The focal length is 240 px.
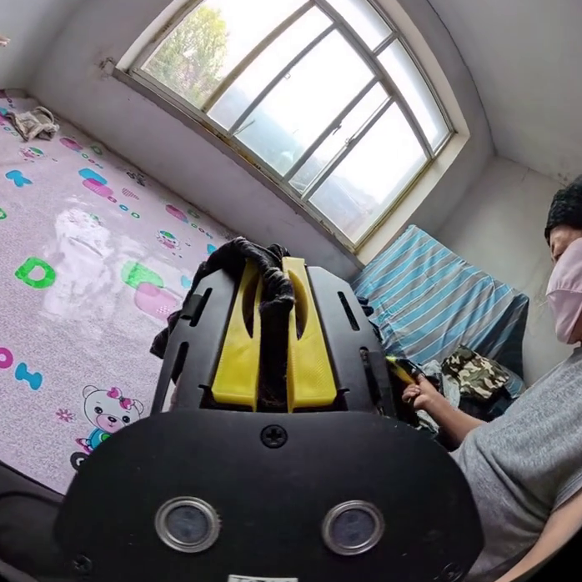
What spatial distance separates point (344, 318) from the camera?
8.9 cm

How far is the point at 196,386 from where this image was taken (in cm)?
6.4

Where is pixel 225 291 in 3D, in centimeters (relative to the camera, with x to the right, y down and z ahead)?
(-2.7, 0.0, 9.4)

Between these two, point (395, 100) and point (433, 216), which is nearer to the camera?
point (395, 100)

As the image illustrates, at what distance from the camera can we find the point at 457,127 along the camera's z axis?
1.212 meters

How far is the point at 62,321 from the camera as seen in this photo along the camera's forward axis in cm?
27.2

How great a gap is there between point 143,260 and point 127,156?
0.785 metres

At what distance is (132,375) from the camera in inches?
13.04

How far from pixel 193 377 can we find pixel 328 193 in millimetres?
1494

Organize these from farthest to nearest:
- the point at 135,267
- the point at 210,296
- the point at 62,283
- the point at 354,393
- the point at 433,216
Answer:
the point at 433,216
the point at 135,267
the point at 62,283
the point at 210,296
the point at 354,393

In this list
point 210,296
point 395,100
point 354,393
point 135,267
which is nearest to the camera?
point 354,393

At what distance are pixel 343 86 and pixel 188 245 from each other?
4.023 feet

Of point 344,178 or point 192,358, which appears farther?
point 344,178

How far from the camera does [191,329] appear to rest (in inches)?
3.08

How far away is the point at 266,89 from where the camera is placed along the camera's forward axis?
0.928 meters

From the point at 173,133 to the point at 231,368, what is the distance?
1.239m

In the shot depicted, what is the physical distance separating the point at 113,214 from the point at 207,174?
601 millimetres

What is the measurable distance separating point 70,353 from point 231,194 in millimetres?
1063

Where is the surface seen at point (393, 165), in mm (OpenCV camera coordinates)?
(727, -830, 1380)

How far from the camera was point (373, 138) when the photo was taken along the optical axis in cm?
123.8

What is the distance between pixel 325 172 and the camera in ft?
4.235

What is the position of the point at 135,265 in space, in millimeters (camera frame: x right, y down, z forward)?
(-396, -56, 515)

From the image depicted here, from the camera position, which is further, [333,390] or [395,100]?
[395,100]
